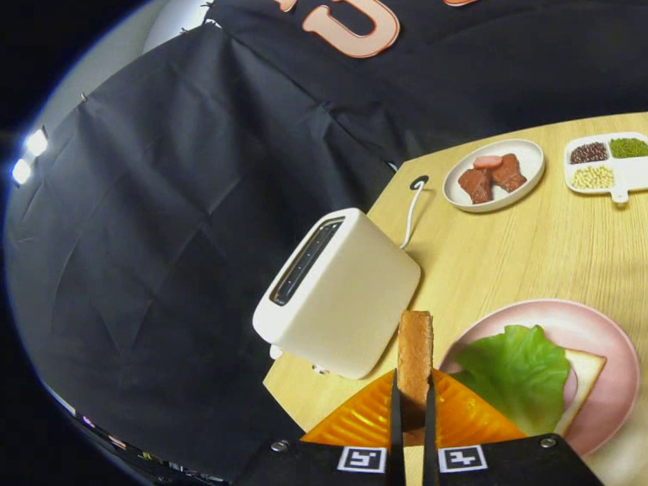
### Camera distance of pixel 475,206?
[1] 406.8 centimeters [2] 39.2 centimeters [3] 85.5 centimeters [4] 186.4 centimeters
[2] 39.2 centimeters

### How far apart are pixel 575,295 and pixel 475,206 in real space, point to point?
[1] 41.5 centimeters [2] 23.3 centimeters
[2] 23.3 centimeters

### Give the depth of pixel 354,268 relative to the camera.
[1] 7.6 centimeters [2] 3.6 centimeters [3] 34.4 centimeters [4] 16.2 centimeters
[3] 34.4 centimeters

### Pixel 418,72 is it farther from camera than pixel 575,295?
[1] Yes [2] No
[1] Yes

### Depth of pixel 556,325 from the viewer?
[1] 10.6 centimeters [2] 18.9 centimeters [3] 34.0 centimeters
[2] 18.9 centimeters

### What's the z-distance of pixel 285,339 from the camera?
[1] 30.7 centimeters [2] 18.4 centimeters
[1] 30.7 centimeters

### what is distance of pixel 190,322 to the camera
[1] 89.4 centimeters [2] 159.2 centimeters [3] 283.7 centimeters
[1] 89.4 centimeters

